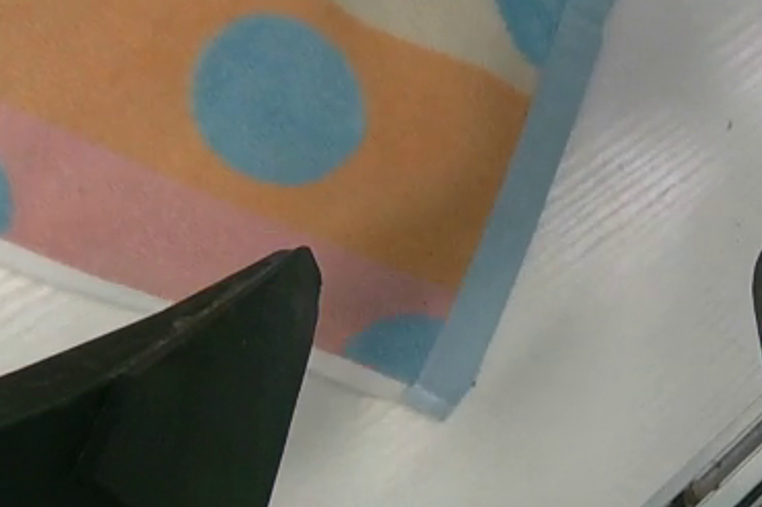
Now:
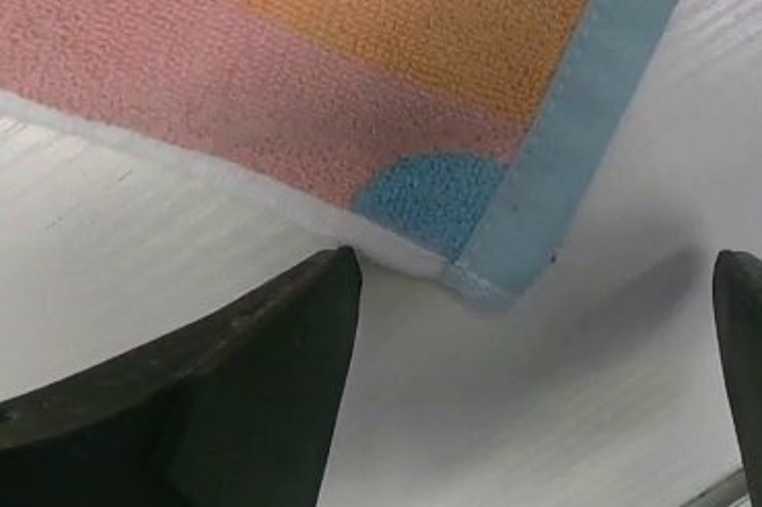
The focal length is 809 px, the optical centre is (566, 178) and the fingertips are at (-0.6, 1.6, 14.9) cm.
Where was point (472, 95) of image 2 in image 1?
[421, 276]
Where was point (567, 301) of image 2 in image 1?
[484, 414]
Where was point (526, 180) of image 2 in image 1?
[456, 328]
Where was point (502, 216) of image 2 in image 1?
[441, 353]
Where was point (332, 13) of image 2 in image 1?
[337, 229]
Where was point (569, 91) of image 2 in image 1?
[480, 270]
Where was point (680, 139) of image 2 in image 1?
[549, 299]
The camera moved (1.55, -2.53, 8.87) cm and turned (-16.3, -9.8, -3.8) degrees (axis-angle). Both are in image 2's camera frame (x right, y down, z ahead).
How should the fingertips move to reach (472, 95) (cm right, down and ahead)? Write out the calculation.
Match in image 1: (421, 276)
Lens distortion: small
Without the rotation = (421, 276) rotated by (16.3, 9.8, 3.8) degrees = (563, 39)
Parallax in x = 563 - 472 = 91 px
Pixels from centre = 563 - 566 = -3 px
Depth = (focal length * move right - pixels from centre * move ahead) / parallax = (809 * 1.55 - (-3) * 8.87) / 91 = (1253.95 - (-26.61)) / 91 = 1280.56 / 91 = 14.1 cm
Right of the camera = (x - centre x) * depth / focal length = (472 - 566) * 14.1 / 809 = -1.6 cm
Down from the camera = (y - centre y) * depth / focal length = (95 - 178) * 14.1 / 809 = -1.4 cm
From the fingertips = (right, down, depth) - fingertips = (-1.6, -1.4, 14.1) - (-0.6, 1.6, 14.9) = (-1.0, -3.0, -0.8) cm
If I closed now, would that point be between the fingertips? no
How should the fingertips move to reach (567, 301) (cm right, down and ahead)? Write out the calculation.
Match in image 1: (484, 414)
Lens distortion: small
Without the rotation = (484, 414) rotated by (16.3, 9.8, 3.8) degrees = (617, 176)
Parallax in y = 176 - 301 = -125 px
Pixels from centre = 176 - 178 = -2 px
Depth = (focal length * move down - pixels from centre * move ahead) / parallax = (809 * (-2.53) - (-2) * 8.87) / (-125) = (-2046.77 - (-17.74)) / (-125) = -2029.03 / (-125) = 16.2 cm
Right of the camera = (x - centre x) * depth / focal length = (567 - 566) * 16.2 / 809 = 0.0 cm
Down from the camera = (y - centre y) * depth / focal length = (301 - 178) * 16.2 / 809 = 2.5 cm
From the fingertips = (right, down, depth) - fingertips = (0.0, 2.5, 16.2) - (-0.6, 1.6, 14.9) = (0.6, 0.9, 1.3) cm
If I closed now, would that point be between the fingertips? maybe
